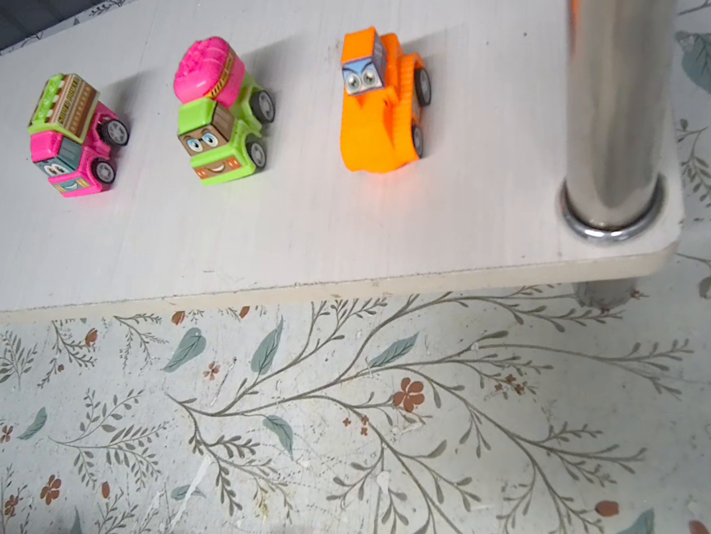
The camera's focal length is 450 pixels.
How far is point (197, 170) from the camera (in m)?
0.196
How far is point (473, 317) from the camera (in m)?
0.215
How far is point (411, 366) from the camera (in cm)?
22.0
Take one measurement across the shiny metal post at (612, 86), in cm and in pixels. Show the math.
Physical size ≈ 2.0 cm
Edge pixels: (568, 85), (668, 89)
Apparent size = √((668 - 568)² + (89 - 85)²) = 100 px
